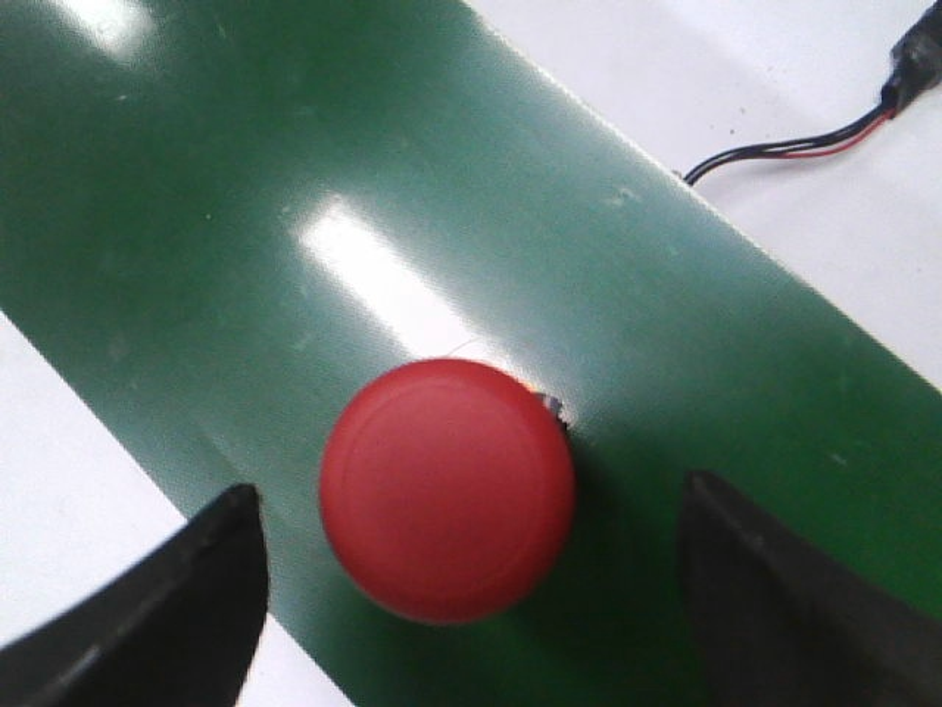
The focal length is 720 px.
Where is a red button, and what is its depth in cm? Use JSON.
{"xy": [446, 472], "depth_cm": 11.5}
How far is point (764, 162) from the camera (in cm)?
25.2
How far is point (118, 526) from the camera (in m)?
0.27
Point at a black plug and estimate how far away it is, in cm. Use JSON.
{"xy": [917, 52], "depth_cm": 24.6}
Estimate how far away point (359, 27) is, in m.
0.21
